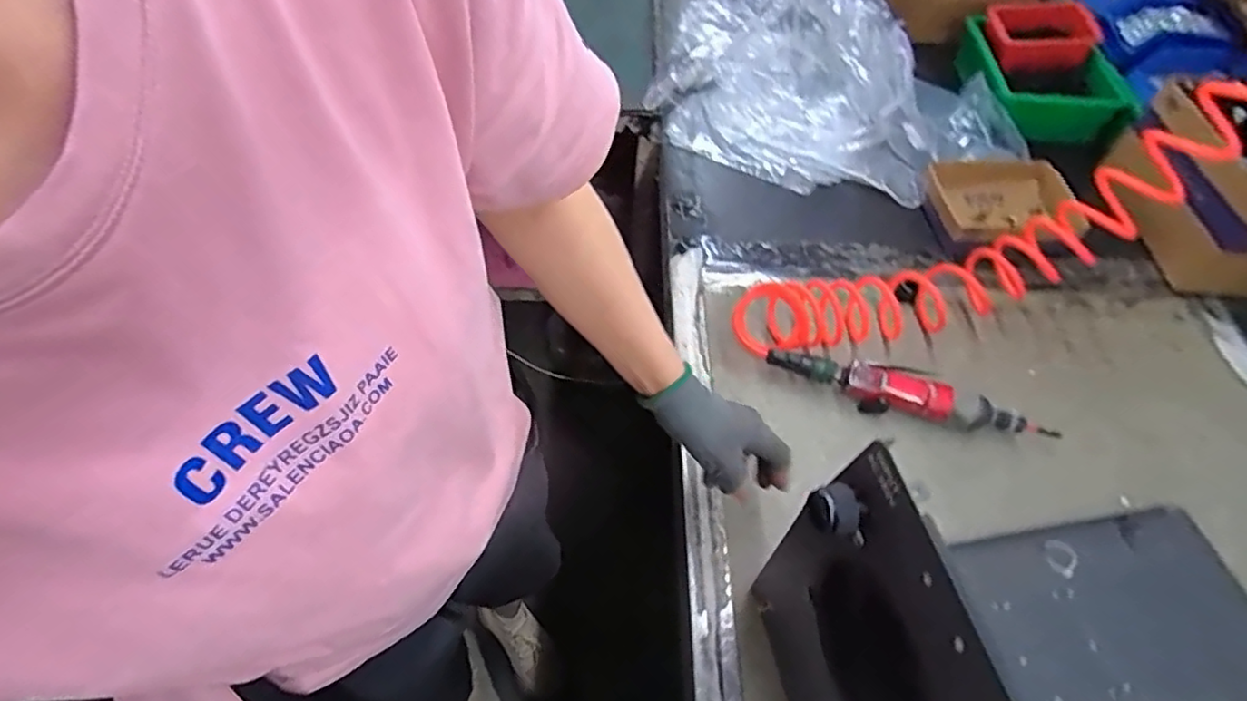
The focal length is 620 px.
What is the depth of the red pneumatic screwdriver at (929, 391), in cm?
67.4
